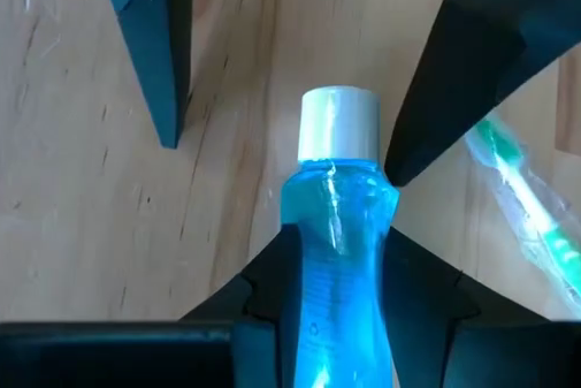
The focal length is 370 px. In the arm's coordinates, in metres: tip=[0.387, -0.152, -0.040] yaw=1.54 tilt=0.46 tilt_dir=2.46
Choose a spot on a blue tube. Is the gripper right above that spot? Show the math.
Blue tube: at (333, 274)
Going straight down, the gripper lands at: (335, 248)
Gap right in the image: about -0.007 m
Gap up in the image: about -0.003 m
Image right, in the arm's axes = (cos(yaw), sin(yaw)) = (cos(1.54), sin(1.54)) = (0.031, 1.000)
Image up, in the arm's axes = (-sin(yaw), cos(yaw)) = (-1.000, 0.031)
Move = gap right * image right + gap up * image up = -0.007 * (0.031, 1.000) + (-0.003) * (-1.000, 0.031) = (0.003, -0.007) m
Goal = tip + move = (0.387, -0.152) + (0.003, -0.007) = (0.390, -0.159) m
Distance to move = sqrt(0.003^2 + (-0.007)^2) = 0.008 m
Lined up (within 0.02 m)? 0.008 < 0.02, so yes
